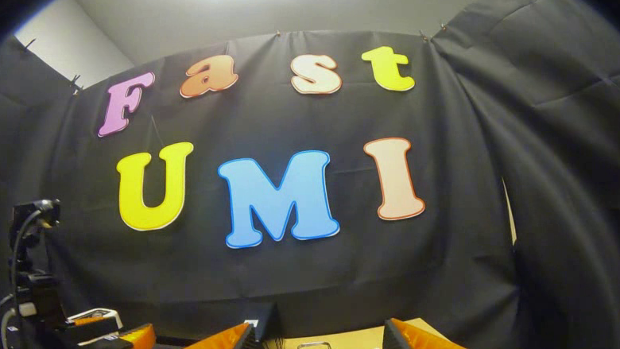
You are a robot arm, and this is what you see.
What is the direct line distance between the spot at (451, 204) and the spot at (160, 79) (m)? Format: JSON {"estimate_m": 1.275}
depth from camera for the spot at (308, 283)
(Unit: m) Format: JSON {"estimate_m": 0.680}
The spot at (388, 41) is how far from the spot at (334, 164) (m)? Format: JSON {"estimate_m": 0.782}
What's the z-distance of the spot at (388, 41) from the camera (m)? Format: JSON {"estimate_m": 1.025}
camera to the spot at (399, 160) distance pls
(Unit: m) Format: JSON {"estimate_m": 0.807}
